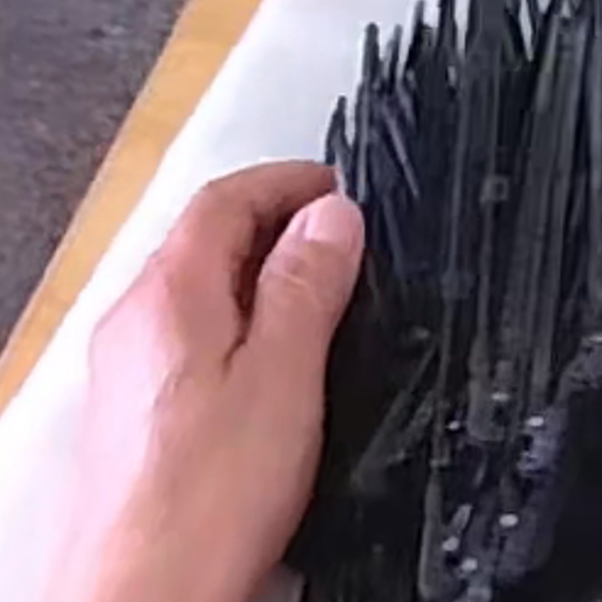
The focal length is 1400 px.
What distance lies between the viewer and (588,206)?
366mm

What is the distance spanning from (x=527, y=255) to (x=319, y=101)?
142 millimetres

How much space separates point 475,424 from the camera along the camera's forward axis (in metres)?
0.322

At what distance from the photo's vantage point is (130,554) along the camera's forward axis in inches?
12.69

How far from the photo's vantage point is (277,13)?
0.497 m

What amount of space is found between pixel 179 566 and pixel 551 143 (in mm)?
156

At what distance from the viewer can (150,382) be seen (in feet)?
1.106

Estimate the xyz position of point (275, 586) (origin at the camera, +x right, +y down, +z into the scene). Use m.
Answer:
(-0.007, 0.075, 0.370)

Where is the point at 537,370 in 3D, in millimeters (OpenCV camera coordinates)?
(56, 16, 329)

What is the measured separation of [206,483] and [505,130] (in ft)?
0.451

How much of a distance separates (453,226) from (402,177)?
2.9 cm

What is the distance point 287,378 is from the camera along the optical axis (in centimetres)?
34.0

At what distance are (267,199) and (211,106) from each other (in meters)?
0.103

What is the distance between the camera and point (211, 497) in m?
0.325

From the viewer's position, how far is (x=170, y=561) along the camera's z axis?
0.321 metres

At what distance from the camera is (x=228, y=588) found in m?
0.326

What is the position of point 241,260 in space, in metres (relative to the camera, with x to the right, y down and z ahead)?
(-0.015, -0.010, 0.364)
